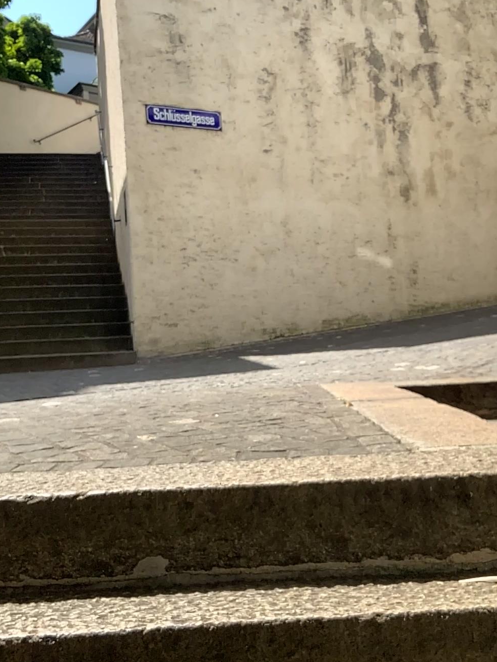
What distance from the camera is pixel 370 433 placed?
7.01 ft

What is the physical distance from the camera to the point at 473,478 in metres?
1.59

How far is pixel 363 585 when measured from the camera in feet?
4.93

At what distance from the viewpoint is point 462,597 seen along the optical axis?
1402mm

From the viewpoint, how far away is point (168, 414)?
268cm

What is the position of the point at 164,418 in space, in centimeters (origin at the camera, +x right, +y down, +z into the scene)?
(-27, 28, 261)

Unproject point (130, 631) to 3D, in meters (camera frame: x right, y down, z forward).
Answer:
(-0.20, 0.50, 1.36)

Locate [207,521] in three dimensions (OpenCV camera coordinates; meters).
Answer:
(-0.08, 0.37, 1.60)

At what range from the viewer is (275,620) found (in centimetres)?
135

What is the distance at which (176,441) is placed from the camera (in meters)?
2.21

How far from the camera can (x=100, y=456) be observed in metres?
2.03

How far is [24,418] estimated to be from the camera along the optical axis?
106 inches

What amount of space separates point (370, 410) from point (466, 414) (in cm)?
31
